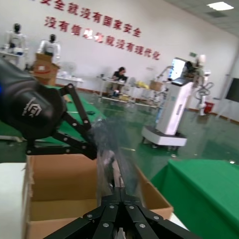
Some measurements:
Pixel (213, 166) is how far from the box at (63, 184)? 3.4 feet.
Between pixel (75, 17) and pixel (107, 42), how far is it? 3.7 feet.
How far does the box at (63, 184) lie from the point of view of this shot? 1.9 feet.
what depth is pixel (162, 75) at 22.4 feet.
Is the distance from the camera to pixel (75, 17) greater than the distance to pixel (238, 57)? True or false? False.
i need the depth for pixel (85, 68) 19.4 feet.
What's the z-distance of pixel (107, 42) from the camera? 19.4 feet.
